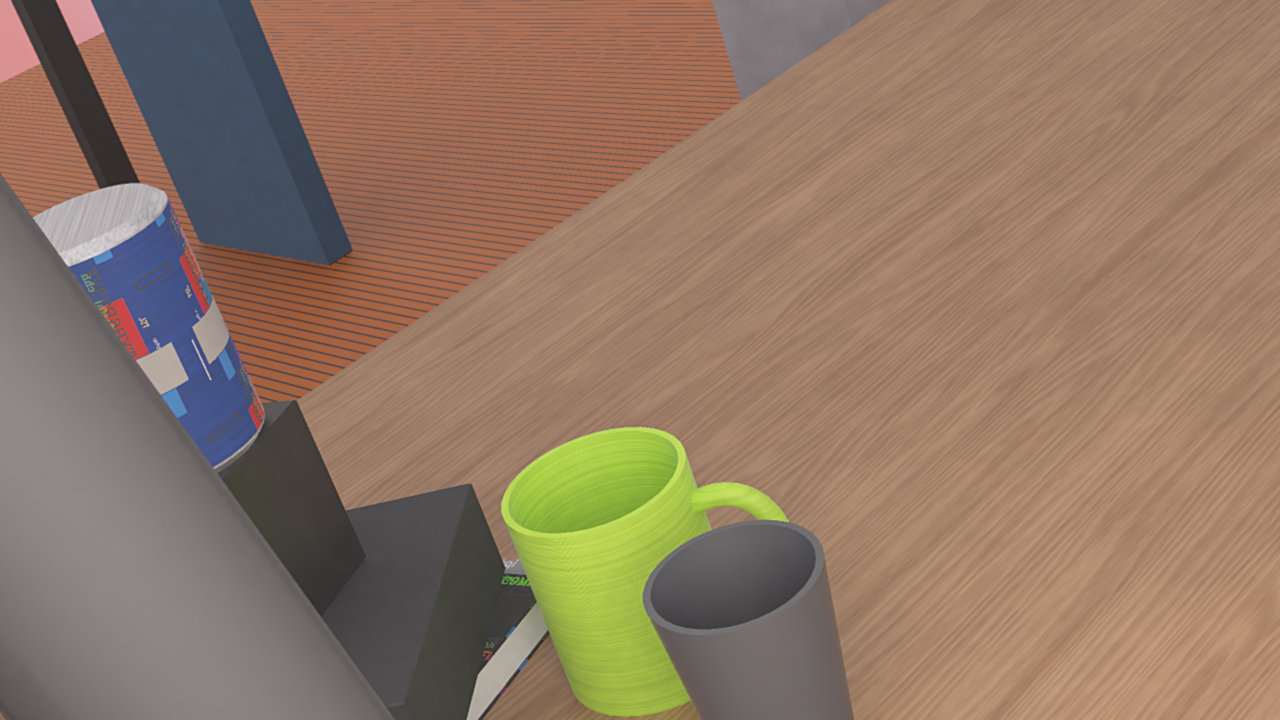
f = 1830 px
Prompt: Who is nearer to the camera, the surface at (54, 651) or the surface at (643, 572)?
Response: The surface at (54, 651).

Prompt: How far off is the mug located at (612, 556) from whoever took this picture in cm?
Response: Around 74.0 centimetres.

Prompt: Could you check which is nearer to the camera, the surface at (265, 463) or the surface at (13, 622)?
Response: The surface at (13, 622).

Prompt: Checking: how far is the surface at (118, 649) from my camera right now in cm?
Response: Around 38.7 centimetres.

Prompt: Tell me which of the surface at (7, 297) and the surface at (211, 48) sits nearer to the lens.
Response: The surface at (7, 297).

Prompt: what is distance between the mug located at (612, 556) and the surface at (265, 463)
Give it in cm.
Response: Around 15.0 centimetres.

Prompt: How long would a straight line from the surface at (118, 649) to the surface at (54, 651) be in cm?
Response: Around 1.3 centimetres.

Prompt: Distance of the surface at (13, 622) relative to the surface at (643, 572) in cm?
Response: Around 39.0 centimetres.

